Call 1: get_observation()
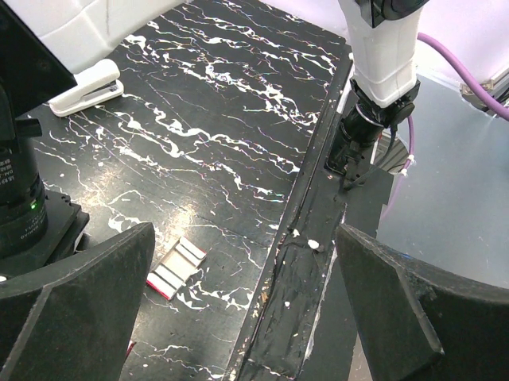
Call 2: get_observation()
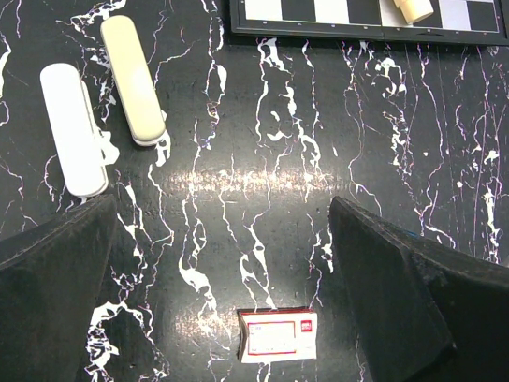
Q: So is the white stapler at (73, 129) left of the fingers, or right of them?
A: left
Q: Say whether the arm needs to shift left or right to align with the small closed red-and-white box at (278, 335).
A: right
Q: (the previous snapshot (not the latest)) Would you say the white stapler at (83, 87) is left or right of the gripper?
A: left
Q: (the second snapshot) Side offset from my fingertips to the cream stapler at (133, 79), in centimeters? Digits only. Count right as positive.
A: -7.4
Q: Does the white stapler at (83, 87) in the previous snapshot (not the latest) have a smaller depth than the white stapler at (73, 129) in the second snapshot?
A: No
